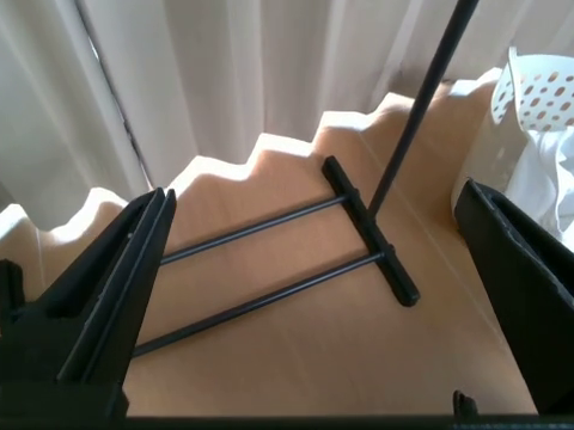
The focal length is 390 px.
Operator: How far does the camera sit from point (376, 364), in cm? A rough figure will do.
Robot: Approximately 77 centimetres.
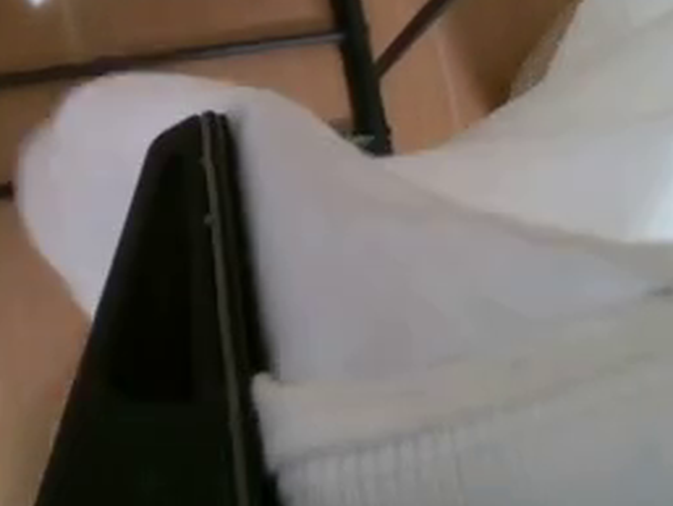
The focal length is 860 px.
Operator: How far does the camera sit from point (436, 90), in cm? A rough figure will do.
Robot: Approximately 137 centimetres.
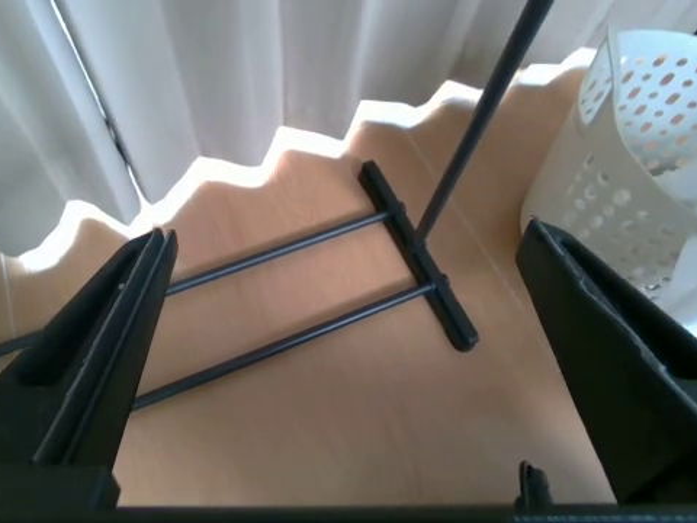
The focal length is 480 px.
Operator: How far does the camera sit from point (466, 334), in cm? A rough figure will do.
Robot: Approximately 82 centimetres.
